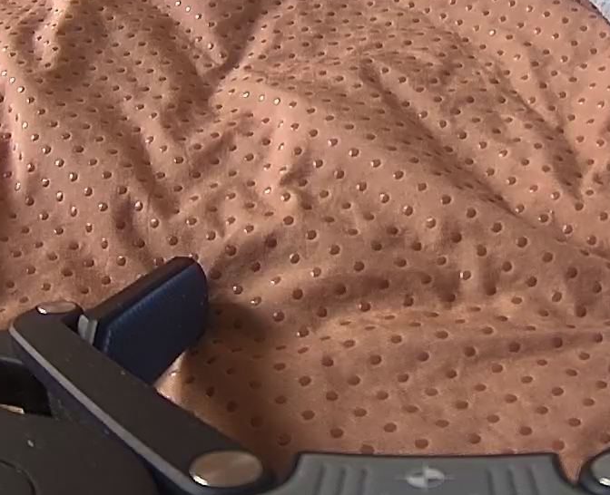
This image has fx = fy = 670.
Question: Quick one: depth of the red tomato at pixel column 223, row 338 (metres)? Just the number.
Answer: not in this picture

Question: Give the pixel coordinates of the orange dotted blanket.
Answer: column 248, row 49

